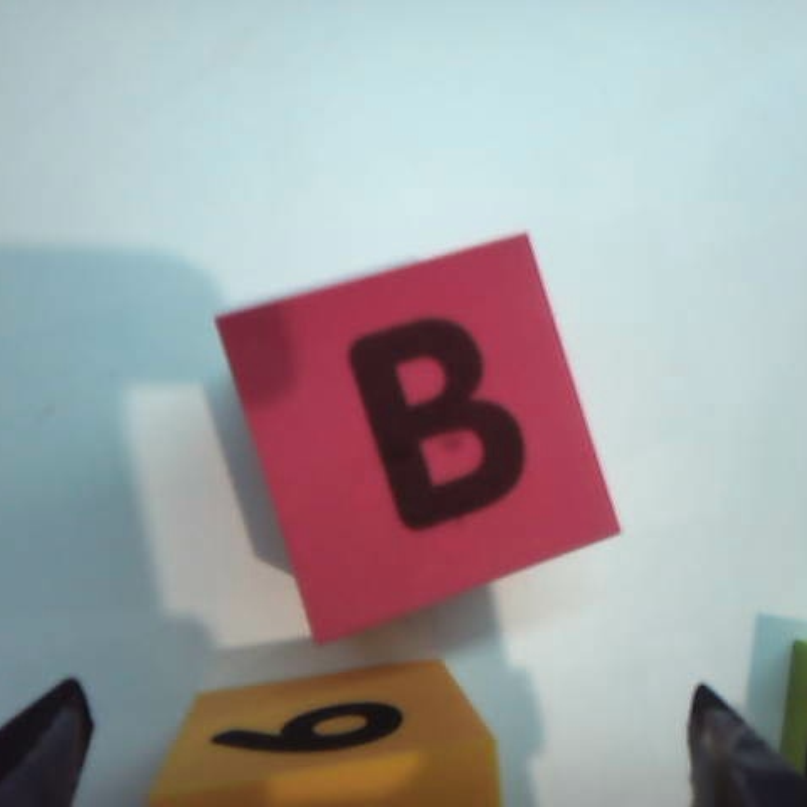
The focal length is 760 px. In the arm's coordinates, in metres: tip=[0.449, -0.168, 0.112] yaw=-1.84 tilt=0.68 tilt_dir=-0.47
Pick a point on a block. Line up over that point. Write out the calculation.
Block: pixel (387, 735)
Where the gripper would land: (361, 633)
Gap right in the image ≈ 0.003 m
Gap up in the image ≈ -0.010 m
Image right, in the arm's axes = (cos(yaw), sin(yaw)) = (cos(-1.84), sin(-1.84)) = (-0.266, -0.964)
Image up, in the arm's axes = (-sin(yaw), cos(yaw)) = (0.964, -0.266)
Move = gap right * image right + gap up * image up = 0.003 * (-0.266, -0.964) + (-0.010) * (0.964, -0.266) = (-0.010, 0.000) m
Target = tip + move = (0.449, -0.168) + (-0.010, 0.000) = (0.439, -0.168) m
Distance to move = sqrt((-0.010)^2 + 0.000^2) = 0.010 m
Lined up to begin with (within 0.02 m)? 0.010 < 0.02, so yes
